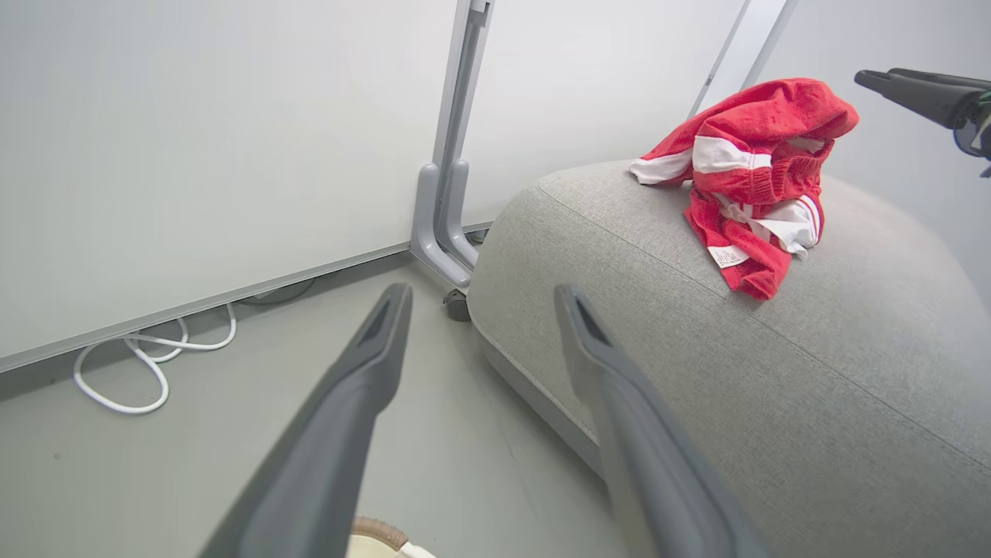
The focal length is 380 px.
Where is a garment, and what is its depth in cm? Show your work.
Location: (752, 146)
Endpoints: (697, 234), (847, 104)
Apparent span = sqrt((847 - 697)^2 + (234 - 104)^2) = 198 px
Physical span: about 18.4 cm
Distance from the camera = focal length * physical span / apparent span = 380 * 18.4 / 198 = 35.3 cm
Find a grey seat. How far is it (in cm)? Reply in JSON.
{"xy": [824, 382], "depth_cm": 28.4}
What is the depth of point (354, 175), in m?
0.589
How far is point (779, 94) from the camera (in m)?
0.363
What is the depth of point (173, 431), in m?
0.448
